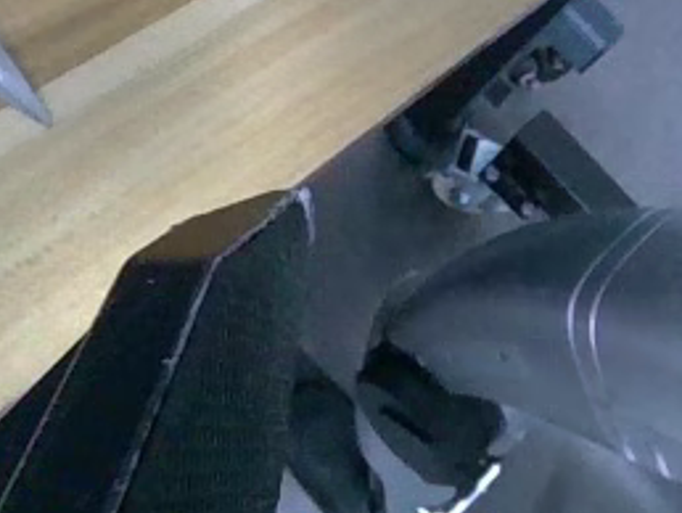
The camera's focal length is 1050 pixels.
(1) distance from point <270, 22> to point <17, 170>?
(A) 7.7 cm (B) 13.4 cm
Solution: (A)
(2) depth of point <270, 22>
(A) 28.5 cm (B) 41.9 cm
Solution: (A)
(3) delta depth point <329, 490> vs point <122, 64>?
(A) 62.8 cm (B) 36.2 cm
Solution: (A)
